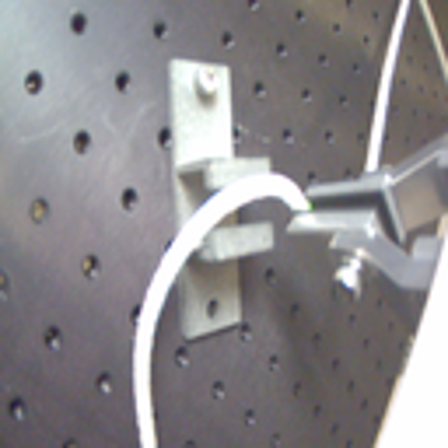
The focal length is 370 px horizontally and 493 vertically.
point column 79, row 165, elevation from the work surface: 0.0 cm
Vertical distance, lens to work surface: 13.1 cm
